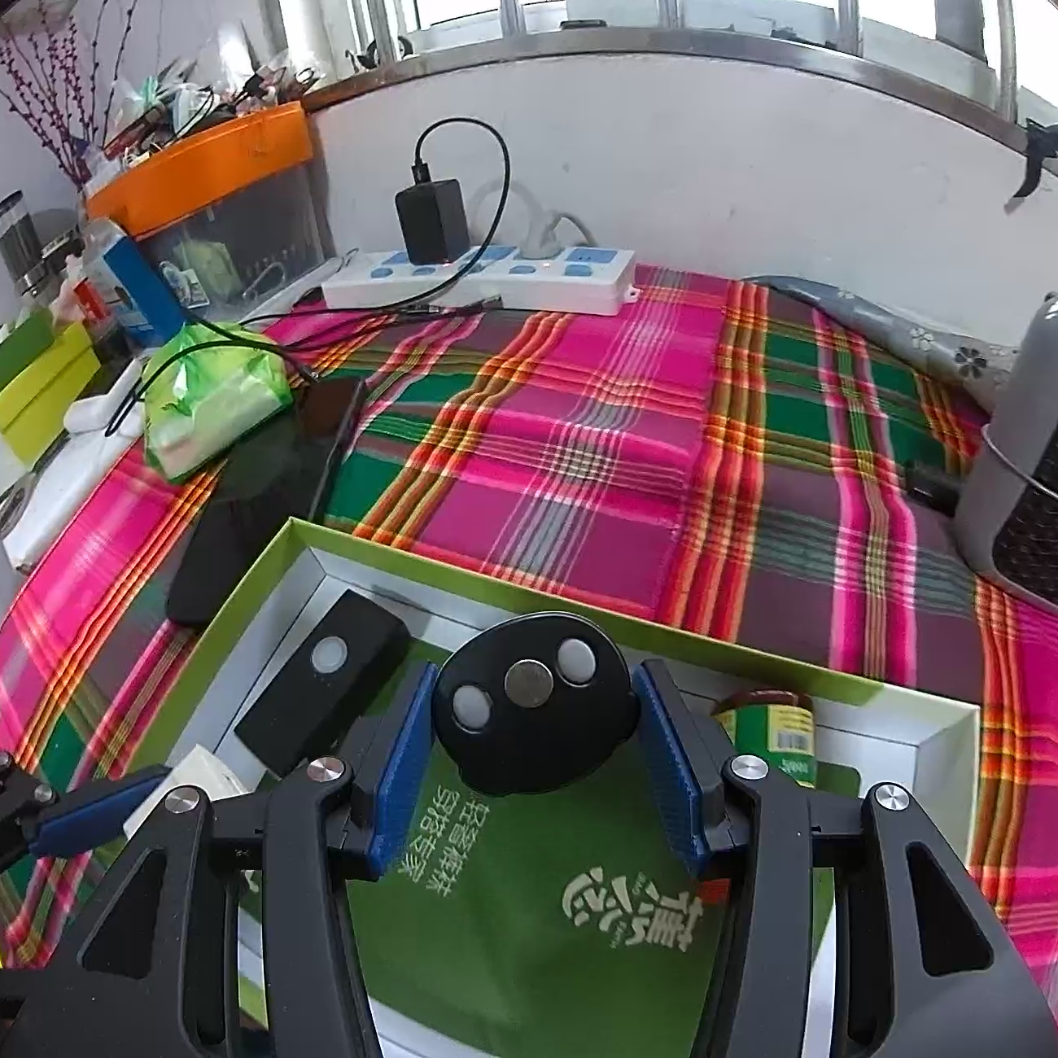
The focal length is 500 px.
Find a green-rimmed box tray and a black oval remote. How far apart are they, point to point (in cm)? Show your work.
Green-rimmed box tray: pixel (527, 927), depth ≈ 10.9 cm
Black oval remote: pixel (536, 703), depth ≈ 10.6 cm
Offset across the image ≈ 7.1 cm
Depth offset = 10.9 − 10.6 = 0.3 cm
Distance = √(offset across the image² + depth offset²) = √(7.1² + 0.3²) = 7.1 cm
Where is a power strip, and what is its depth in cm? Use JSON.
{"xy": [591, 281], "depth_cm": 29.2}
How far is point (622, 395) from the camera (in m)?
0.248
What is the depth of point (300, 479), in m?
0.219
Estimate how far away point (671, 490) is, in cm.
20.0
